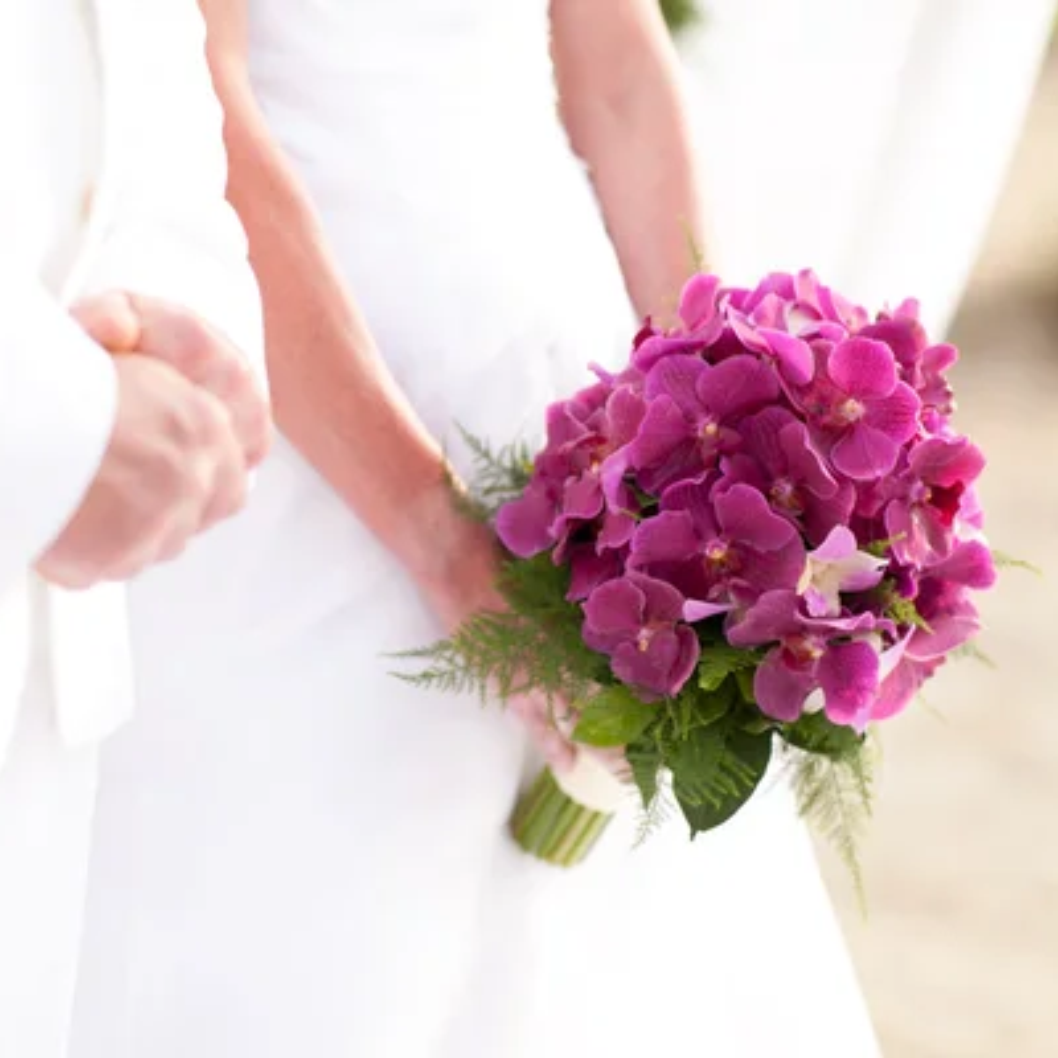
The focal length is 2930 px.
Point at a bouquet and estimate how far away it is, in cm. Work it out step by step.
Pixel: (731, 559)
Edge pixels: (525, 845), (916, 305)
Apparent span = √((916 − 525)² + (845 − 305)²) = 667 px
True span ≈ 32.0 cm
Depth = focal length × true span ÷ apparent span = 2930 × 32.0 ÷ 667 = 140.6 cm
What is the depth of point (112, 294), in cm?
118.1
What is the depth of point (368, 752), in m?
1.519
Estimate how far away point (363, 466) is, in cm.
148.9
